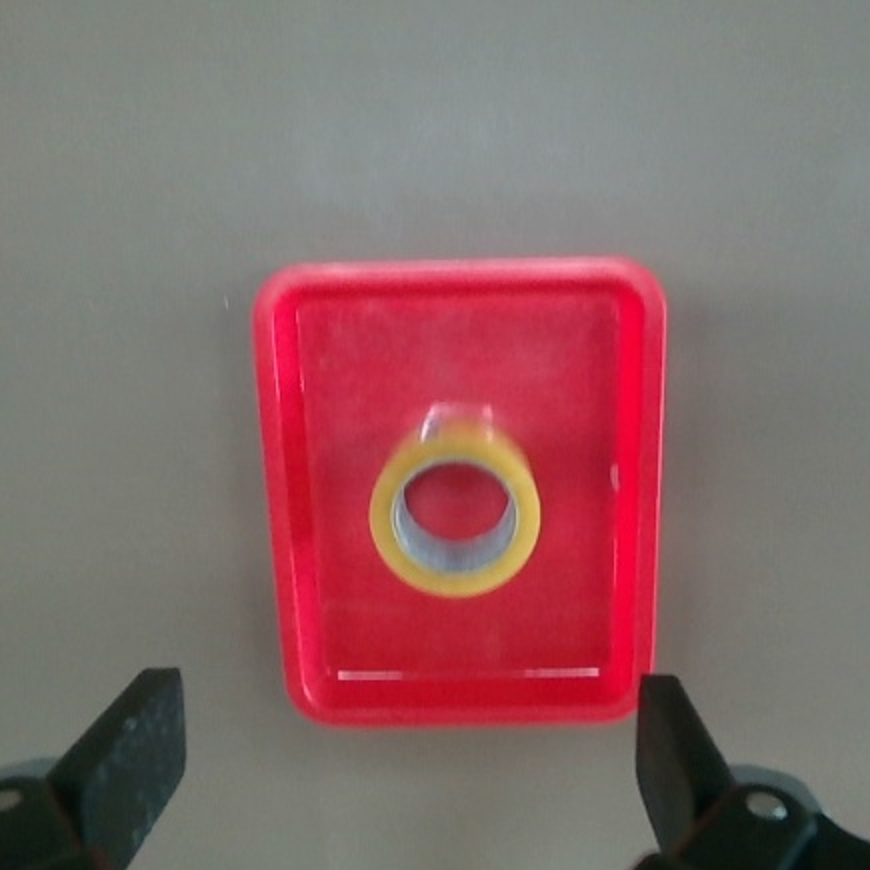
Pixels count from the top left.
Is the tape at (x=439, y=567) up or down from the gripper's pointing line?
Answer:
Move the gripper down.
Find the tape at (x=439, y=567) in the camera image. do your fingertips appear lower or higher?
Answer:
In the camera image, the fingertips appear lower than the tape at (x=439, y=567).
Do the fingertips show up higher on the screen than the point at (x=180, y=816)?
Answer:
Yes.
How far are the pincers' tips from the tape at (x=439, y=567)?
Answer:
It measures 35.8 centimeters.
